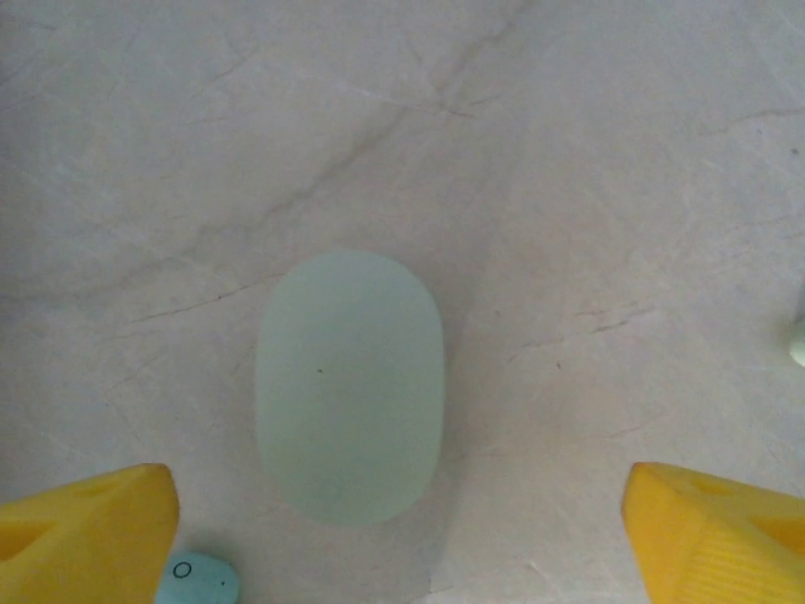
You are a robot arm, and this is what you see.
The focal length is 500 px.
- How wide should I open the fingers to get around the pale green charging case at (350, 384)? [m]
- about 0.05 m
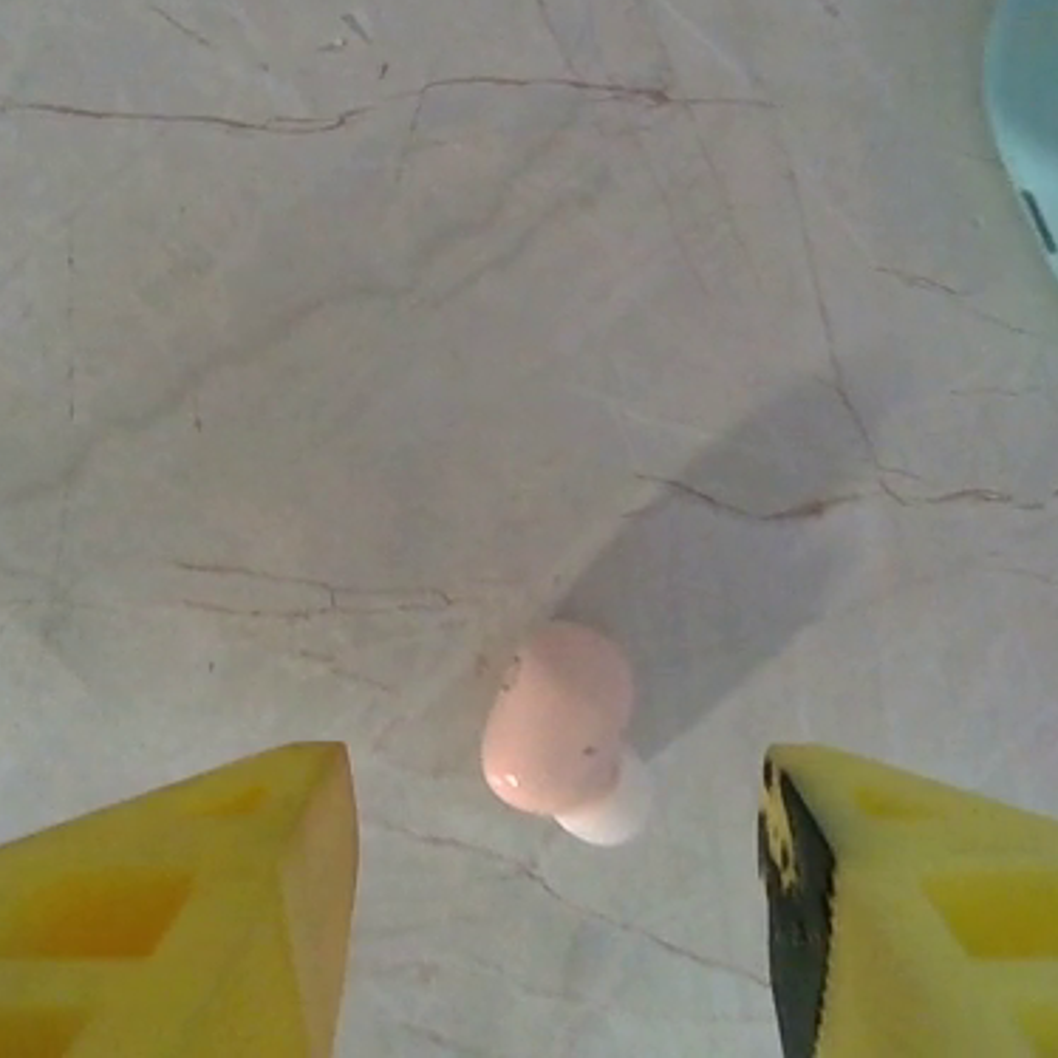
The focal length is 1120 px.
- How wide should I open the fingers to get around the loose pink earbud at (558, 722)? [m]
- about 0.02 m
